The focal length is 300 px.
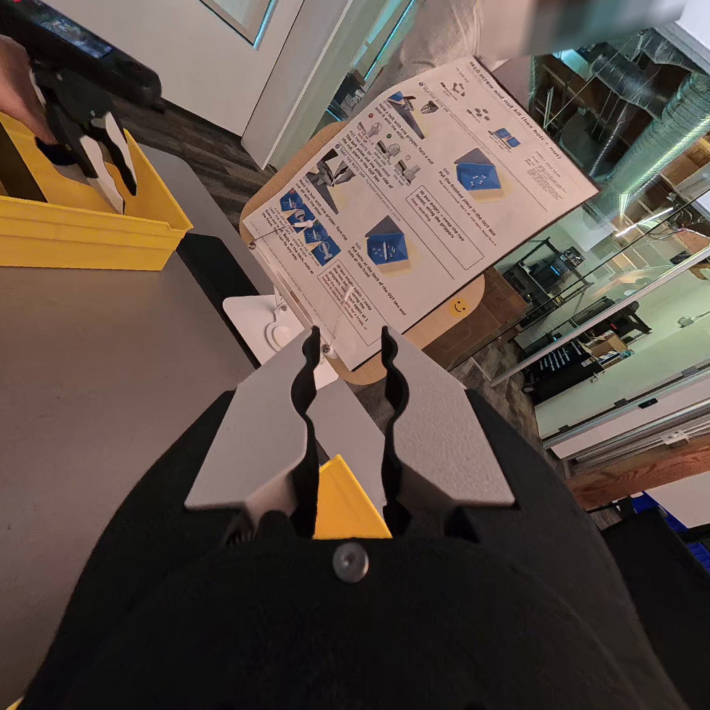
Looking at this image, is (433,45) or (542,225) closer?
(542,225)

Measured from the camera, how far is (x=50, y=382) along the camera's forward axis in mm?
304

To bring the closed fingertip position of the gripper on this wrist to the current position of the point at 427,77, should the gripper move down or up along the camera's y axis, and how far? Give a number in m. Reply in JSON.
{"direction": "up", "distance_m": 0.383}

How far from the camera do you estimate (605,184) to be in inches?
192.15

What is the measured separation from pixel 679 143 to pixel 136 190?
4780mm

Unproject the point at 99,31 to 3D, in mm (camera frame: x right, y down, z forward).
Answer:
(-1676, -2117, 1952)

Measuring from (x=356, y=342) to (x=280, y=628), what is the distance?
371mm

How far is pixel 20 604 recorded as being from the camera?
0.217 meters

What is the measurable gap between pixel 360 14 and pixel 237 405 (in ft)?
12.647

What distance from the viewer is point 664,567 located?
1.916ft

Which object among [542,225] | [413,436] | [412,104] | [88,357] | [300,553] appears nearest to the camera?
[300,553]

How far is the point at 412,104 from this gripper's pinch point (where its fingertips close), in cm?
42.4

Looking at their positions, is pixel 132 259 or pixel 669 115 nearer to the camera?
pixel 132 259

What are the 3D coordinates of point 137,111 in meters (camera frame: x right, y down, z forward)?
(-1.577, -1.770, 2.162)

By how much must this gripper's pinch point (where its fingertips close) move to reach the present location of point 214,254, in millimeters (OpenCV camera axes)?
(-277, -185, 438)

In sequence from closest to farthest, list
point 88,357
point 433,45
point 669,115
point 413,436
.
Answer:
1. point 413,436
2. point 88,357
3. point 433,45
4. point 669,115

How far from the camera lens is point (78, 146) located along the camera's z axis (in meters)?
0.328

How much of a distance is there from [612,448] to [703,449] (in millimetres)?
2085

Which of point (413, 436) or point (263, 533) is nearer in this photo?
point (263, 533)

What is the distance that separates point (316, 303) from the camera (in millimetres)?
423

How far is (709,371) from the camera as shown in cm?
277.9

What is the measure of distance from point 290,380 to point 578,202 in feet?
1.582

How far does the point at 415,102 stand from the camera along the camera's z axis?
408 millimetres

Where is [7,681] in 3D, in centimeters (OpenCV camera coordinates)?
(-23.0, 21.6, 19.7)

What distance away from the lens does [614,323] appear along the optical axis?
4.814 metres

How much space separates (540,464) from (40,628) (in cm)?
35.5

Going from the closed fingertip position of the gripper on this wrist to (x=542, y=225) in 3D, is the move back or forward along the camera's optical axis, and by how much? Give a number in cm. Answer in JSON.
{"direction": "forward", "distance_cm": 21.9}
